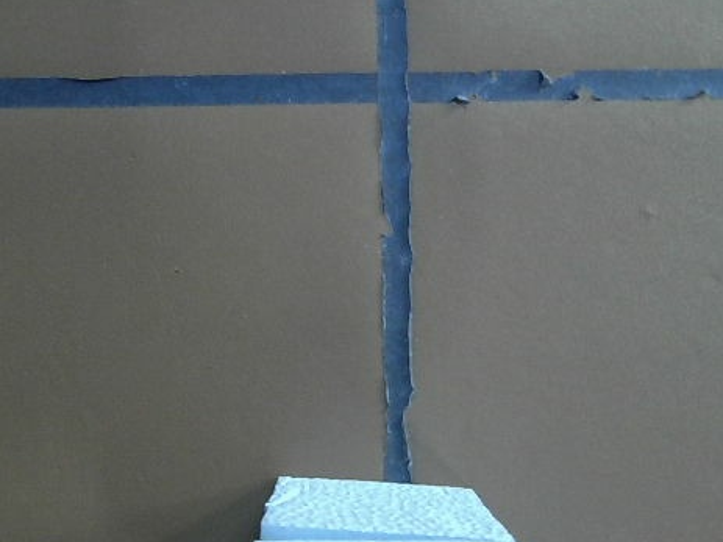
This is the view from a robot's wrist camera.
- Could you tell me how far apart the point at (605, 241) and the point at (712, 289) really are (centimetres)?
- ~3.7 centimetres.
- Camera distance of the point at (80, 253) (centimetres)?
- ~22.4 centimetres.
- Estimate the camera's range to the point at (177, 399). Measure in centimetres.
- ~22.2 centimetres.
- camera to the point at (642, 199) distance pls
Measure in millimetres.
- ~232 millimetres.
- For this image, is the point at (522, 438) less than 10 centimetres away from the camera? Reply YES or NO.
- NO.
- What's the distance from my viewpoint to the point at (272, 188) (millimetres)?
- ~228 millimetres.
